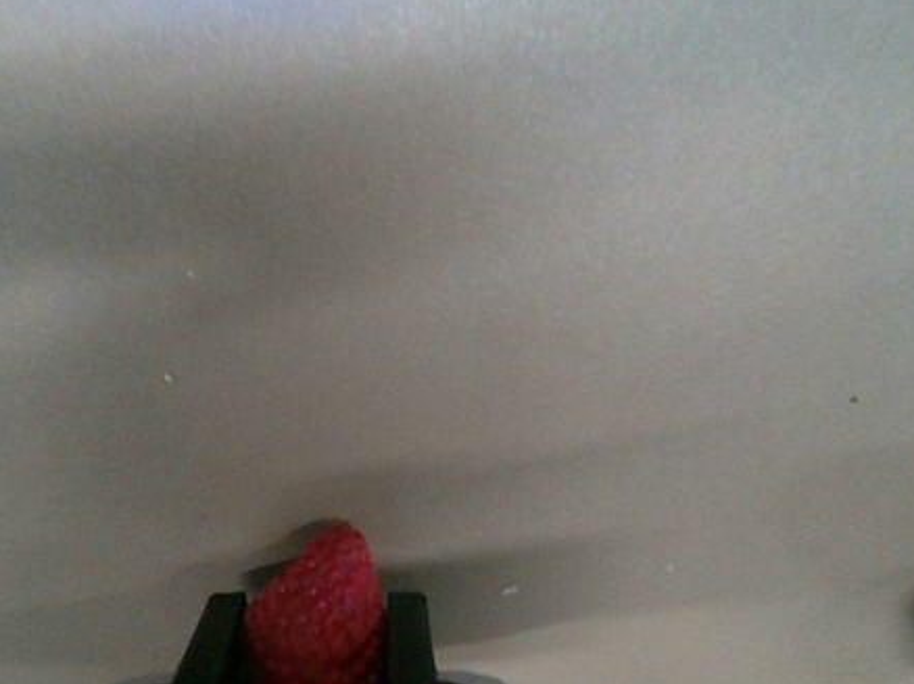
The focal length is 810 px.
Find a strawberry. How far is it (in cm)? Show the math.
Pixel: (316, 624)
Edges: (243, 633), (385, 633)
Size in the image = 385 - 243 = 142 px
Real size ≈ 2.5 cm
Distance = focal length * real size / size in the image = 810 * 2.5 / 142 = 14.3 cm
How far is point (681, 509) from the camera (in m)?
0.156
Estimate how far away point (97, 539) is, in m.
0.155
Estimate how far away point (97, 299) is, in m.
0.136
